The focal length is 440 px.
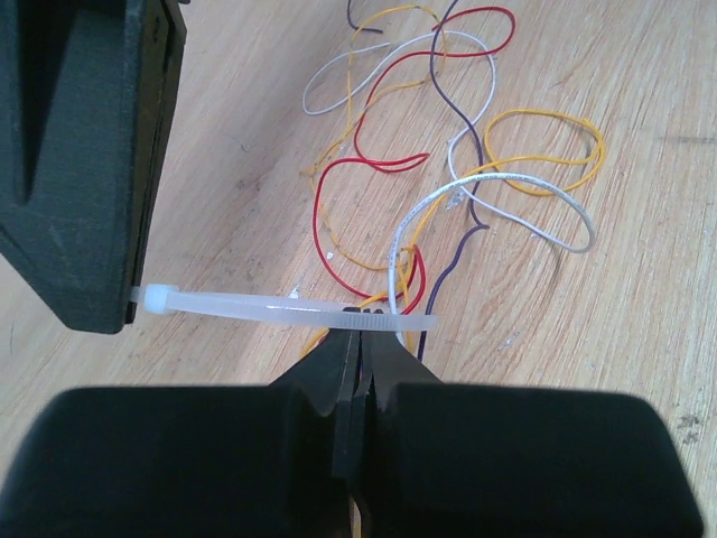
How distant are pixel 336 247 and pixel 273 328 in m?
0.065

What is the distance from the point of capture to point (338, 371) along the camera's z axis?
0.291ft

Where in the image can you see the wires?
[471,177]

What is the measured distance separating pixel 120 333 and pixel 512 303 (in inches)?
11.22

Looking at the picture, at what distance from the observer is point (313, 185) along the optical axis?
0.319 m

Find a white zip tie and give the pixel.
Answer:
[258, 306]

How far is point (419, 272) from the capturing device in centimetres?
24.6

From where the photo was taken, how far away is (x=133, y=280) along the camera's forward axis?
117 mm

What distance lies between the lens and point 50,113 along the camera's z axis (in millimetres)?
99

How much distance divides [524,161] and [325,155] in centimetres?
14.5

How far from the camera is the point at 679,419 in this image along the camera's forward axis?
16.6 cm

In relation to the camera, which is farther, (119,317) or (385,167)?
(385,167)

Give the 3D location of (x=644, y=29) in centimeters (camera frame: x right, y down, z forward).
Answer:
(17.0, -14.3, 25.8)

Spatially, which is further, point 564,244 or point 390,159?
point 390,159

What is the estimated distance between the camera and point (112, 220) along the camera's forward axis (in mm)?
106

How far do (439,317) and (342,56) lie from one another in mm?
268

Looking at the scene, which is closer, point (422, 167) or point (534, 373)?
point (534, 373)

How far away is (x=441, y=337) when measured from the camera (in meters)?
0.222

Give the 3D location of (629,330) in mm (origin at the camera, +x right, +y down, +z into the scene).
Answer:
(117, 26, 188)
